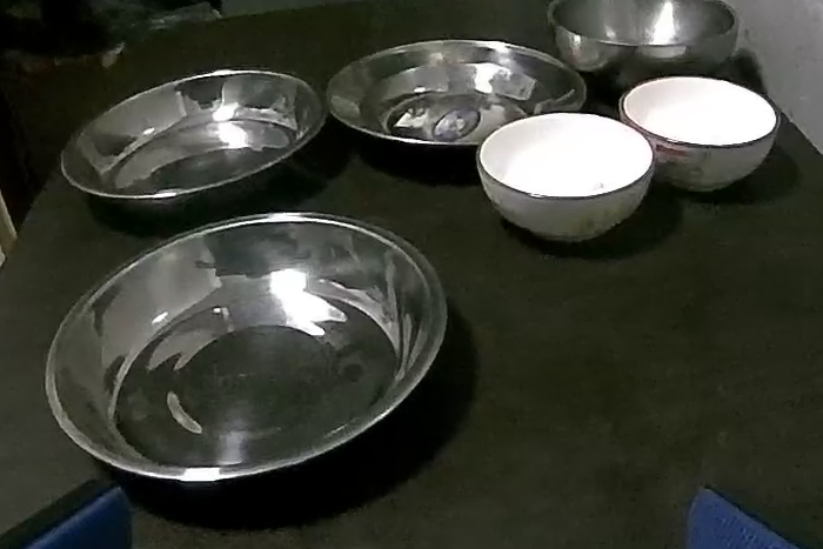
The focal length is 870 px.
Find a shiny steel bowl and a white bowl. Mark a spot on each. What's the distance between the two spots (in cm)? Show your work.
Shiny steel bowl: pixel (173, 145), depth: about 54.5 cm
White bowl: pixel (708, 128), depth: about 45.5 cm
Offset in the image plane: about 31.6 cm
Depth offset = 54.5 - 45.5 = 9.0 cm
Straight-line distance = sqrt(offset in the image plane^2 + depth offset^2) = sqrt(31.6^2 + 9.0^2) = 32.9 cm
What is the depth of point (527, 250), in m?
0.42
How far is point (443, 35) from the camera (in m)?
0.67
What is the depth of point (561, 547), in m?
0.28
